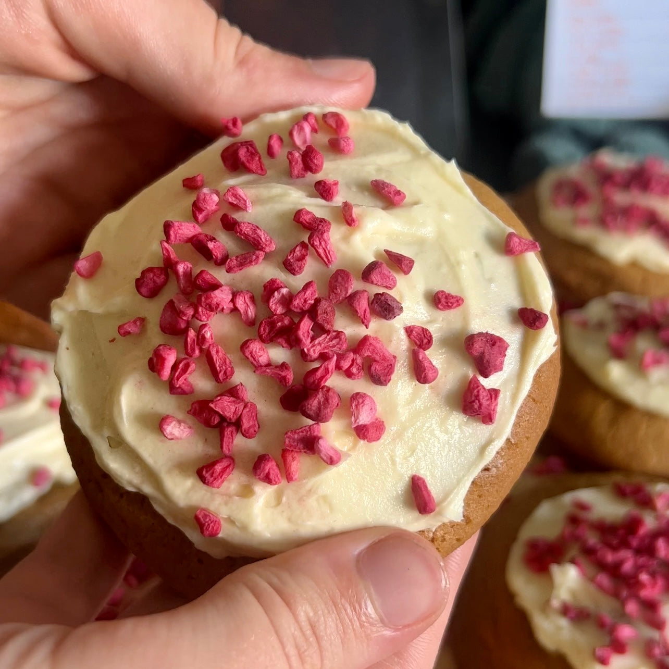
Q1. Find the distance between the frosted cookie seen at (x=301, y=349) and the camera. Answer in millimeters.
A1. ~164 mm

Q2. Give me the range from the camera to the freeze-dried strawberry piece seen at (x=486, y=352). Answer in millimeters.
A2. ~168 mm

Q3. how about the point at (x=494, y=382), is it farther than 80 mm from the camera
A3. yes

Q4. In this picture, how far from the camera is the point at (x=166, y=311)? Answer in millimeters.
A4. ~169 mm

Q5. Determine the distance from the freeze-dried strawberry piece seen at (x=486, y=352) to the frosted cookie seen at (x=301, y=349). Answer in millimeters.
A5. ~30 mm

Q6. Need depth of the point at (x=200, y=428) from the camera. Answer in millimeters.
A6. ~167 mm

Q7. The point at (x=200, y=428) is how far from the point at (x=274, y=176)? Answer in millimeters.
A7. ~48 mm

